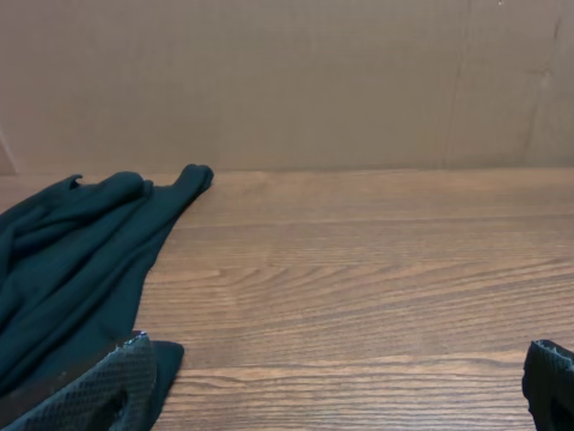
**Question:** Is the black fabric at pixel (x=55, y=263) beyond where the jaws end up after a 57 centimeters advance along their pointing direction?
**Answer:** Nope

**Question:** Where's the black fabric at pixel (x=55, y=263) relative to the claw, left or right?
**Answer:** Left

